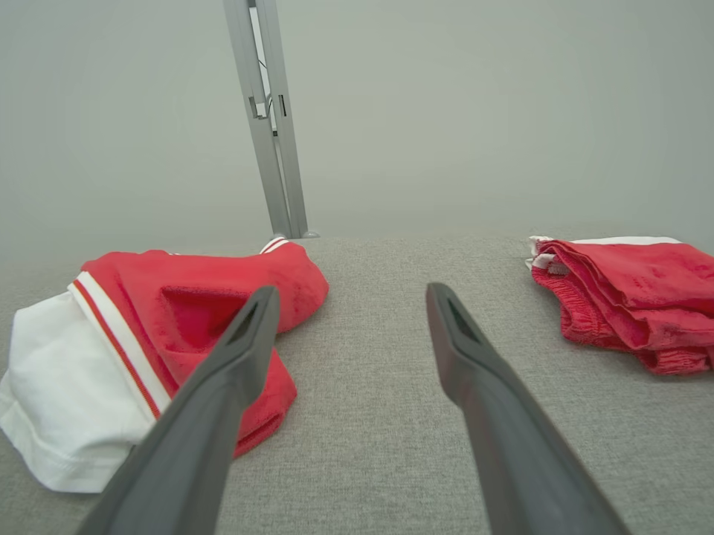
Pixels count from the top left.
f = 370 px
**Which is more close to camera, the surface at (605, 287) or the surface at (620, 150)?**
surface at (605, 287)

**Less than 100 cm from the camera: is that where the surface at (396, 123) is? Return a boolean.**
True

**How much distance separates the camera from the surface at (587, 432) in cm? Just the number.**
20.9

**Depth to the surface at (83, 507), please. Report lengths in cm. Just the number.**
18.3

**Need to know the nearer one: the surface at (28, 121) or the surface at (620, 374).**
surface at (620, 374)

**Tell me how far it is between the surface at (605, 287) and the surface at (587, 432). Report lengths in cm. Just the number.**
10.0

